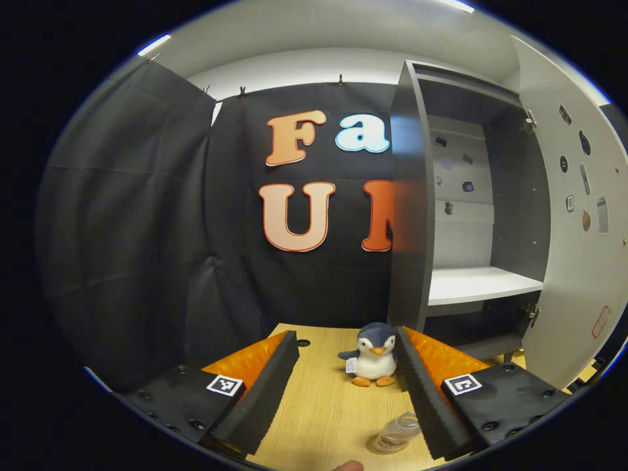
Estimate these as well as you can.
Query: Give me the depth of pixel <333, 311>.
A) 325.0 centimeters
B) 85.7 centimeters
C) 166.9 centimeters
D) 632.7 centimeters
Result: B
Query: Report the depth value at pixel <316, 230>.
A) 53.9 centimeters
B) 84.7 centimeters
Result: B
Query: Is pixel <264, 283> at less than 50 centimeters from the camera?
A) Yes
B) No
Result: B
Query: What is the distance between the camera and pixel <237, 318>?
A) 54.1 centimeters
B) 264.1 centimeters
C) 91.7 centimeters
D) 155.7 centimeters
Result: C
